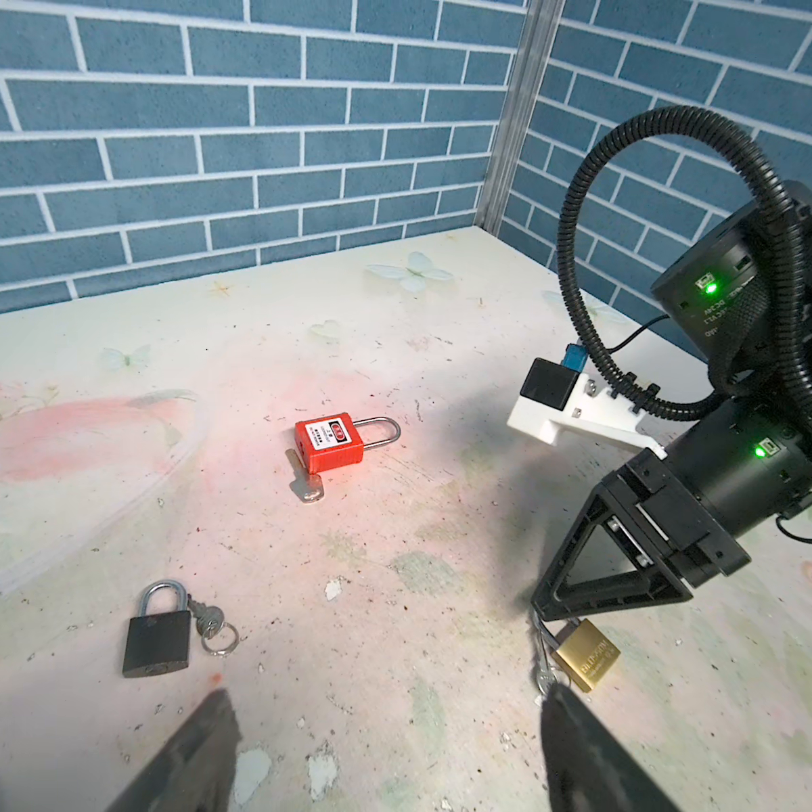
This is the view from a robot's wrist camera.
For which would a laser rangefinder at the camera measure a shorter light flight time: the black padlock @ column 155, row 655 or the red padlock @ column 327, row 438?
the black padlock
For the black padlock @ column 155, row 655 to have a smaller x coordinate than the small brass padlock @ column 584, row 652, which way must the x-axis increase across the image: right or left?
right
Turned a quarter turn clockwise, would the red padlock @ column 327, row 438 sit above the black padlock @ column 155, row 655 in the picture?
no
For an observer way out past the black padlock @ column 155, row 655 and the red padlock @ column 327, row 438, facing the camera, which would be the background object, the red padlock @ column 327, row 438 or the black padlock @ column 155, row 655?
the black padlock
